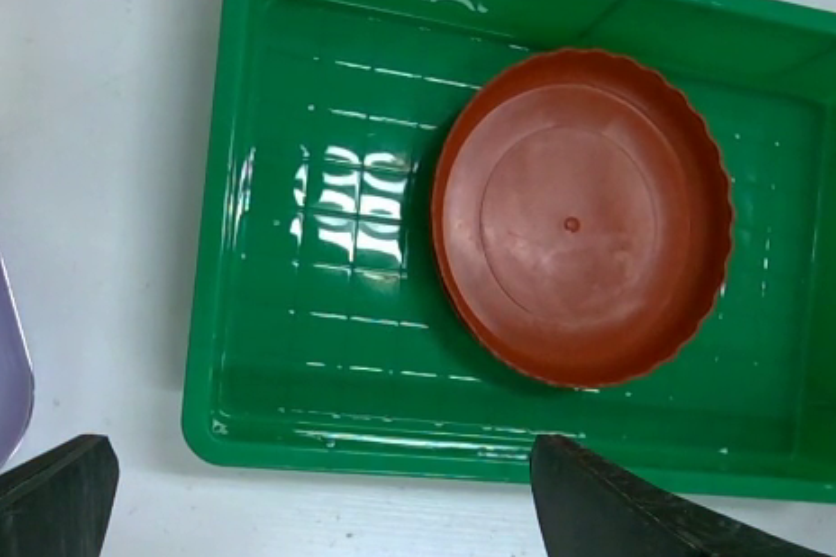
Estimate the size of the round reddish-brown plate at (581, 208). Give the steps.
Actual size ≈ 17.3 cm
Edge pixels: (582, 51), (582, 384)
Size in pixels = 384 − 51 = 333 px
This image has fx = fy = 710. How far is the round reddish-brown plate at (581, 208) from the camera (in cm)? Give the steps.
Depth = focal length × actual size / size in pixels = 710 × 17.3 / 333 = 36.9 cm
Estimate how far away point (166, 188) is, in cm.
34.6
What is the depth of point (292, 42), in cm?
35.2
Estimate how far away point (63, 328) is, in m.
0.339
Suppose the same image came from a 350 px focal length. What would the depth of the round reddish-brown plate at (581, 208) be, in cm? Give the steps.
Depth = focal length × actual size / size in pixels = 350 × 17.3 / 333 = 18.2 cm
